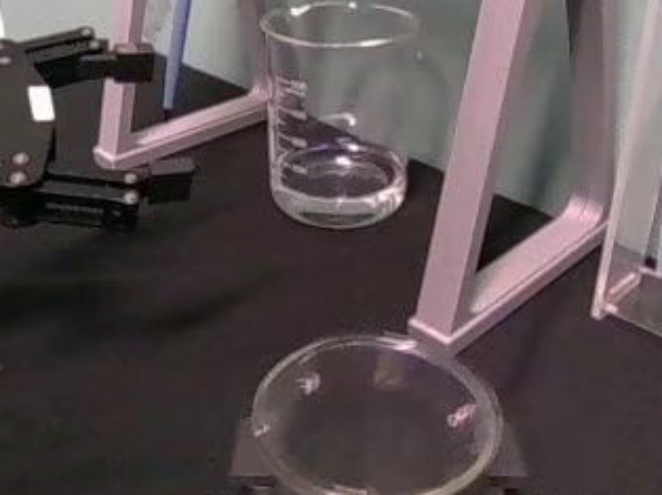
> Where along the depth axis is point [79, 207], counting from the camera? Use mm. Use a full sentence.
From the lens, point [79, 207] is about 323 mm away.
> What's the z-distance of point [606, 26] from the camera? Use mm. Use a full sentence.
The picture puts point [606, 26] at a depth of 394 mm.
> Estimate the extra distance from the camera to point [222, 131] compared with point [416, 287]. Use mm. Use a full sentence.
Point [222, 131] is more remote from the camera than point [416, 287] by 167 mm.
> What's the distance from my viewpoint to point [76, 41]? Use mm. Use a full sentence.
Point [76, 41] appears at a camera distance of 372 mm.
> What's the depth to point [319, 131]? Use mm. Use a full sentence.
Point [319, 131] is at a depth of 472 mm.
